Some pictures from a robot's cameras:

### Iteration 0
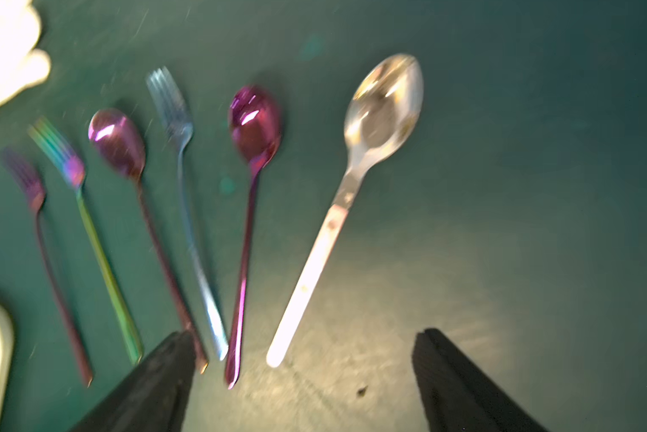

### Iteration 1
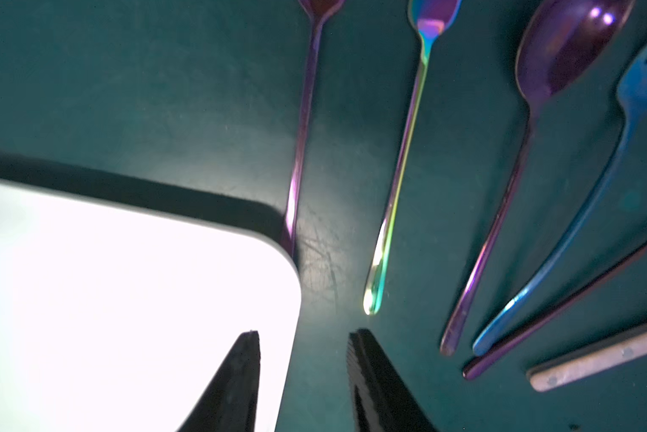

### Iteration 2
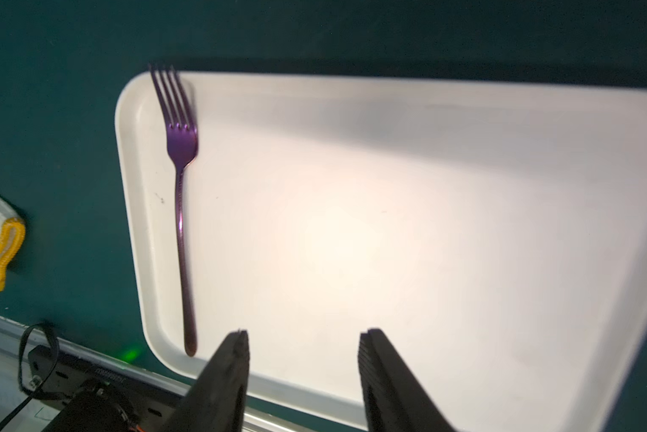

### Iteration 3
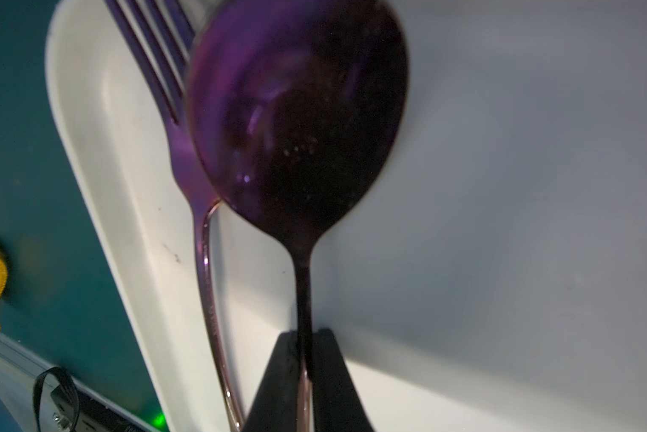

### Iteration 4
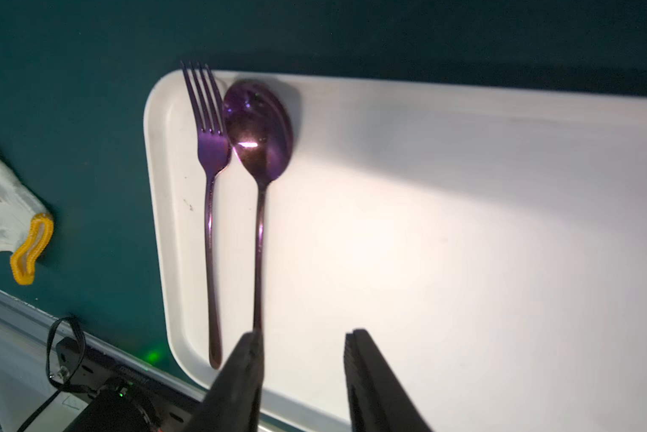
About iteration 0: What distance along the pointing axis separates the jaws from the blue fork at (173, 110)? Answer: 0.181 m.
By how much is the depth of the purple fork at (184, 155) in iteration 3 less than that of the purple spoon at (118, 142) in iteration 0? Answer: 0.157 m.
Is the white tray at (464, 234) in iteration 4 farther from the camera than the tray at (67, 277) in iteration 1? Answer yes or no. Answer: No.
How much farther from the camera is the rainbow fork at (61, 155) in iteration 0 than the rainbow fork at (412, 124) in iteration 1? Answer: 0.118 m.
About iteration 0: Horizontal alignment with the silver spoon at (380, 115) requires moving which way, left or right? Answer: Right.
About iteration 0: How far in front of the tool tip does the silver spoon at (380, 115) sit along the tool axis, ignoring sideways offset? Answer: 0.123 m.
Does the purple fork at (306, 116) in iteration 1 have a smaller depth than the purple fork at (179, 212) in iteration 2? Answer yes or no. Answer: Yes.
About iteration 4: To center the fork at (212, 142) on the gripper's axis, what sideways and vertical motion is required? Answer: Left: 0.055 m, then up: 0.040 m.
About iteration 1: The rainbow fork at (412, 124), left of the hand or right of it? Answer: Right.
